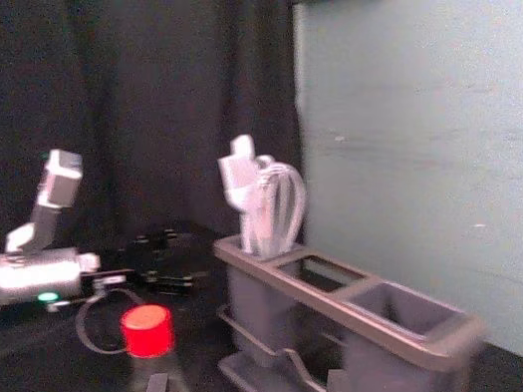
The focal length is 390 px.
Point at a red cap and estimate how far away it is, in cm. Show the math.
Pixel: (145, 324)
Opposite edges: (144, 305), (149, 356)
Apparent size = √((149 − 144)² + (356 − 305)²) = 51 px
Actual size ≈ 3.5 cm
Depth = focal length × actual size / apparent size = 390 × 3.5 / 51 = 26.8 cm
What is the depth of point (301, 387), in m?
0.415
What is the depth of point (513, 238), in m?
0.685
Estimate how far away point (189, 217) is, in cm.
100.5
